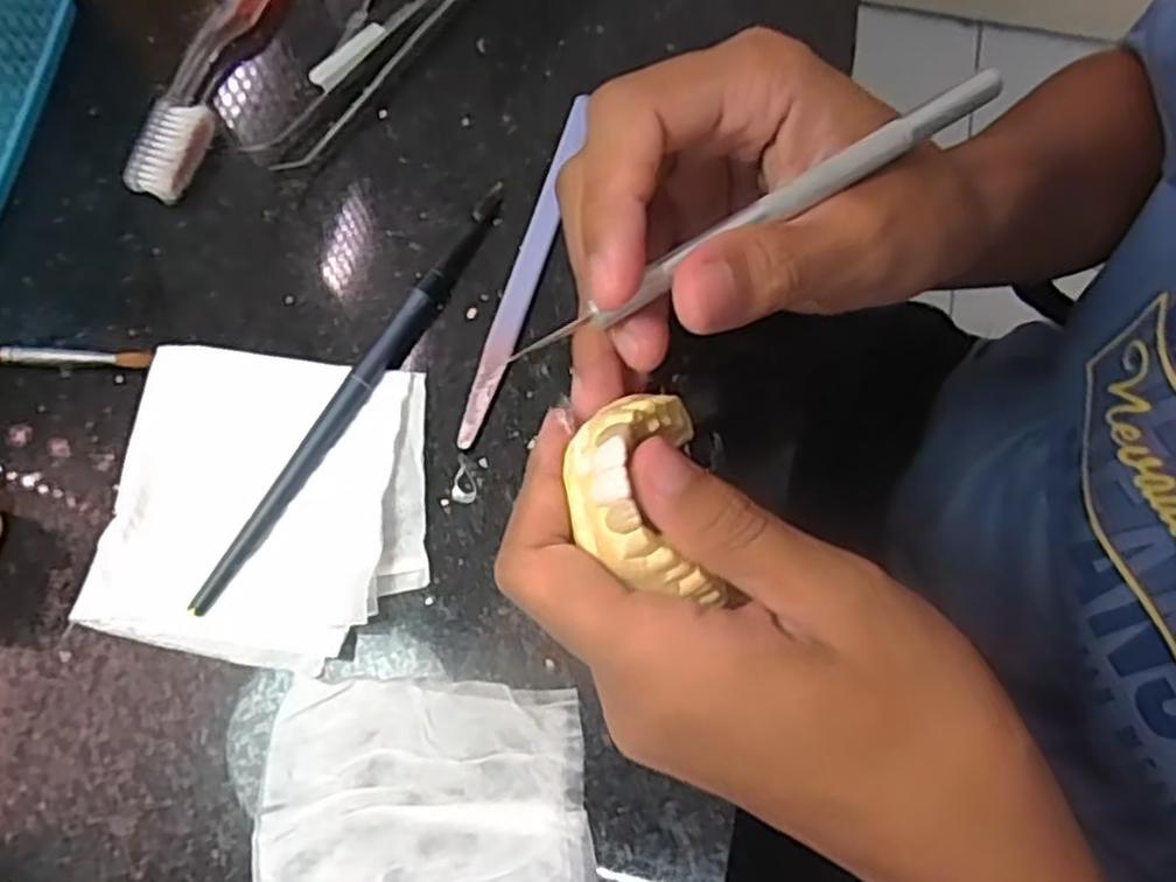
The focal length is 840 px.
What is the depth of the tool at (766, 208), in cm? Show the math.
Opposite edges: (509, 363), (1001, 75)
Physical size across the view: about 13.3 cm
Size in the image = sqrt((1001 - 509)^2 + (363 - 75)^2) = 570 px
Depth = focal length * physical size / size in the image = 840 * 13.3 / 570 = 19.6 cm
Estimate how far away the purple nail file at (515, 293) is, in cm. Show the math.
Opposite edges: (588, 96), (464, 451)
Physical size across the view: about 12.7 cm
Size in the image = sqrt((588 - 464)^2 + (451 - 96)^2) = 376 px
Depth = focal length * physical size / size in the image = 840 * 12.7 / 376 = 28.4 cm
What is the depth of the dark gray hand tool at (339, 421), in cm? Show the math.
Opposite edges: (500, 206), (189, 613)
Physical size across the view: about 16.5 cm
Size in the image = sqrt((500 - 189)^2 + (613 - 206)^2) = 512 px
Depth = focal length * physical size / size in the image = 840 * 16.5 / 512 = 27.1 cm
